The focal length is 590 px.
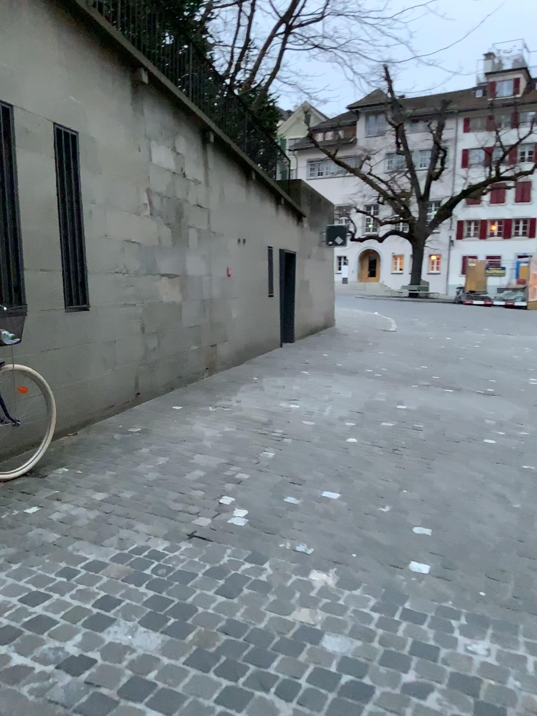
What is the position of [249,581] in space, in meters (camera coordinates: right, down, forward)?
(-0.08, 1.00, 2.55)

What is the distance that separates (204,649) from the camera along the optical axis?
2068 mm

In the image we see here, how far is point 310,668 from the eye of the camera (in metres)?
2.00

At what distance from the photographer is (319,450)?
14.8ft

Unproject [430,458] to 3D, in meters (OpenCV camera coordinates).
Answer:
(1.22, 0.81, 4.44)

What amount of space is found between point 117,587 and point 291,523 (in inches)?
41.4

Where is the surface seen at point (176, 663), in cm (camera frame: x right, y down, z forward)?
(-31, 105, 199)

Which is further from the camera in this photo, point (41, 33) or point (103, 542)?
point (41, 33)

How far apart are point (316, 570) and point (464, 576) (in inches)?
26.8

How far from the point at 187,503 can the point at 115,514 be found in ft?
1.36

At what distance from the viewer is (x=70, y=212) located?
15.6 feet

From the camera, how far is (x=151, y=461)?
13.2 ft

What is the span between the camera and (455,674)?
79.0 inches

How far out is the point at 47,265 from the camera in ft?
14.5

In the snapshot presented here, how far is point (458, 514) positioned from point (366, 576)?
1.01m

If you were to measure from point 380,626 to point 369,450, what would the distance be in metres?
2.36

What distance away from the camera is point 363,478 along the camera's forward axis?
3.94 metres

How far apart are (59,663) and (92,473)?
187 centimetres

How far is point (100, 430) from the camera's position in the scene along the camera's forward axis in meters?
4.68
